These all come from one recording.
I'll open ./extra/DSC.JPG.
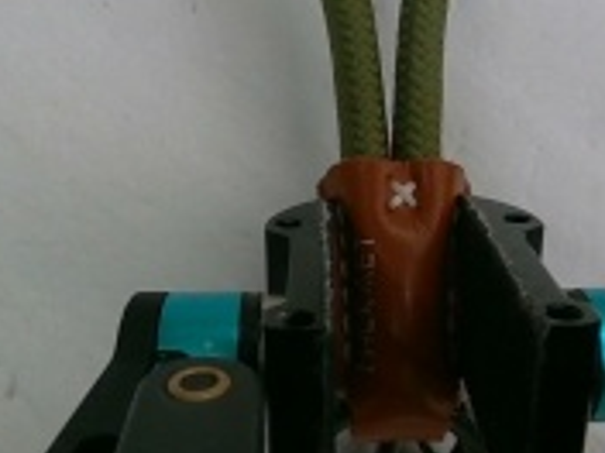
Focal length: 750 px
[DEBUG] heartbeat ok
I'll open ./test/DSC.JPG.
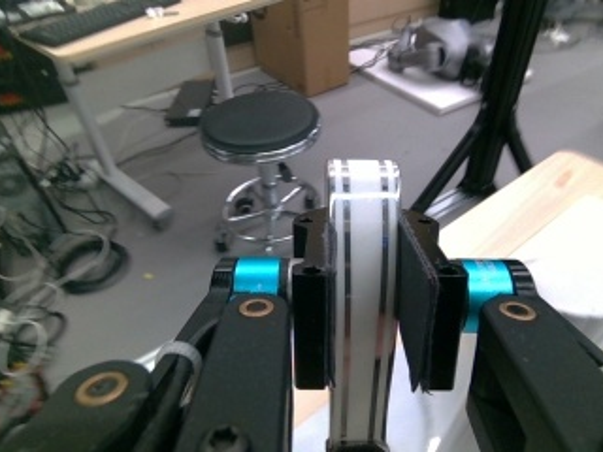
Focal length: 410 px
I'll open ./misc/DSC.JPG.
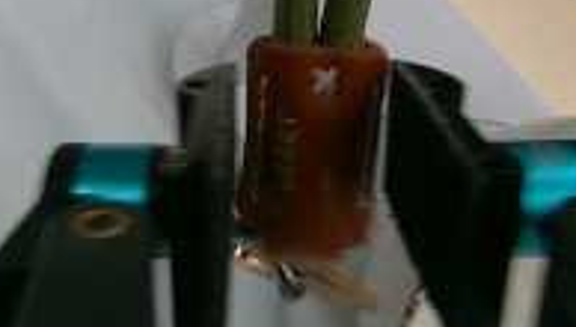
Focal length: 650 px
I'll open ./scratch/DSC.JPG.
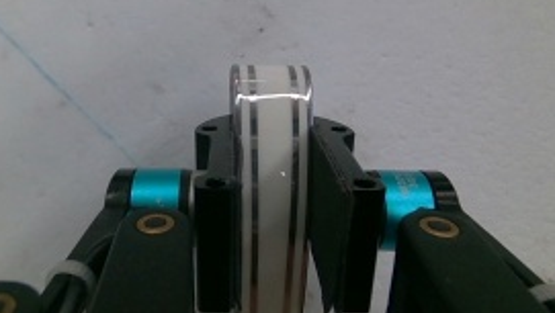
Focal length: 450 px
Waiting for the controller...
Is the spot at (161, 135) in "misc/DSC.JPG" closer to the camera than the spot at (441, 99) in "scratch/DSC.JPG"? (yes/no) no
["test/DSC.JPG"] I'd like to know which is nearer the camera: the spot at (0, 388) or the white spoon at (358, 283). the white spoon at (358, 283)
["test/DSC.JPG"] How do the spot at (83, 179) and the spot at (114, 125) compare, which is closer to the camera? the spot at (83, 179)
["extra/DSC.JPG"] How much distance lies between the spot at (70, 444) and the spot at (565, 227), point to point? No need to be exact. about 90 mm
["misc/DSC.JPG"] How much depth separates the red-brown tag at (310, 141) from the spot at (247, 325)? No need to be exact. about 157 mm
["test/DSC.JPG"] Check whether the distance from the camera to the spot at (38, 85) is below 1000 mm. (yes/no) no
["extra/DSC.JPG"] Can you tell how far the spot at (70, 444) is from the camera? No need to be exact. about 71 mm
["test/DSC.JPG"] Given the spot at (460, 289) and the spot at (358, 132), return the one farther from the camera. the spot at (358, 132)
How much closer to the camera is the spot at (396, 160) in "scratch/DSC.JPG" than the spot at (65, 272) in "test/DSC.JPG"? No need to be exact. 1172 mm
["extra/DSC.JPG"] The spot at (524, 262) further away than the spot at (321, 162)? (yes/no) no
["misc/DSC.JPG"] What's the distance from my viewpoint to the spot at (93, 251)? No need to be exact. about 65 mm
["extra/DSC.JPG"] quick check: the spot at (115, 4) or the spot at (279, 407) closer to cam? the spot at (279, 407)
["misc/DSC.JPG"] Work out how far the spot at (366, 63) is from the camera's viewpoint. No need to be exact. about 93 mm
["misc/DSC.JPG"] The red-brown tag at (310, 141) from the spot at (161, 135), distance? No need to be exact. about 171 mm
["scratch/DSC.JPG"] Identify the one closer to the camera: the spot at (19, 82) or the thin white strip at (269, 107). the thin white strip at (269, 107)
